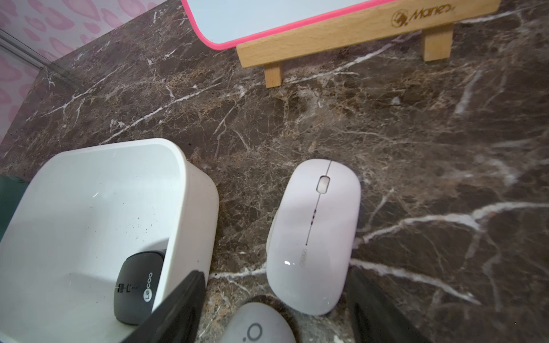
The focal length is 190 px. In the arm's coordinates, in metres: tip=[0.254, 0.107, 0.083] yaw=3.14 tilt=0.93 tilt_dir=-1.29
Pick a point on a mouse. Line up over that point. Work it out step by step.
Mouse: at (313, 226)
Where the gripper would land: (295, 276)
Offset right in the picture: about 0.015 m
Offset up in the picture: about 0.030 m
Picture right, in the arm's axes = (cos(yaw), sin(yaw)) = (cos(3.14), sin(3.14)) = (-1.000, 0.002)
Picture up, in the arm's axes = (-sin(yaw), cos(yaw)) = (-0.002, -1.000)
Move = offset right * picture right + offset up * picture up = 0.015 * (-1.000, 0.002) + 0.030 * (-0.002, -1.000) = (-0.015, -0.030) m
New position = tip + move = (0.254, 0.107) + (-0.015, -0.030) = (0.239, 0.077) m
Distance to move = sqrt((-0.015)^2 + (-0.030)^2) = 0.034 m
Already lined up (within 0.02 m)? 0.034 >= 0.02, so no
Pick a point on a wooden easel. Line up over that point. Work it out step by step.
Wooden easel: at (399, 17)
Where the gripper would land: (295, 276)
Offset right in the picture: about 0.093 m
Offset up in the picture: about 0.160 m
Picture right, in the arm's axes = (cos(yaw), sin(yaw)) = (cos(3.14), sin(3.14)) = (-1.000, 0.002)
Picture up, in the arm's axes = (-sin(yaw), cos(yaw)) = (-0.002, -1.000)
Move = offset right * picture right + offset up * picture up = 0.093 * (-1.000, 0.002) + 0.160 * (-0.002, -1.000) = (-0.093, -0.160) m
New position = tip + move = (0.254, 0.107) + (-0.093, -0.160) = (0.161, -0.053) m
Distance to move = sqrt((-0.093)^2 + (-0.160)^2) = 0.185 m
Already lined up (within 0.02 m)? 0.185 >= 0.02, so no
